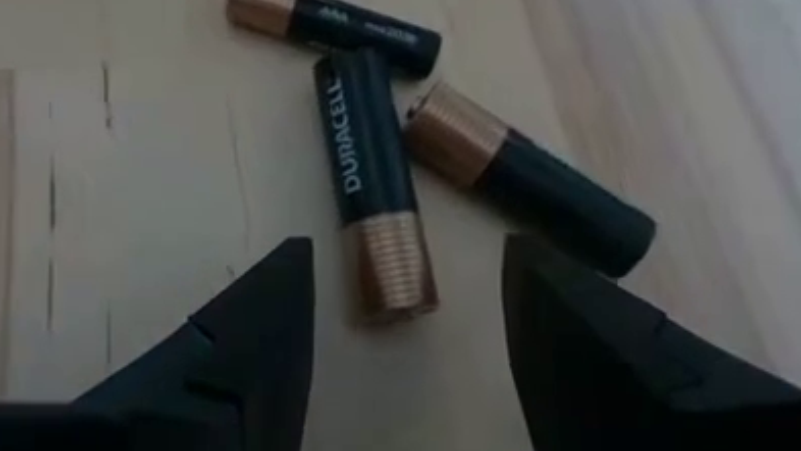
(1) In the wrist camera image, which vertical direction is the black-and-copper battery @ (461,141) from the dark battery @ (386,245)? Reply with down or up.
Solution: up
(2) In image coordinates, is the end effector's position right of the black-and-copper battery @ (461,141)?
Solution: no
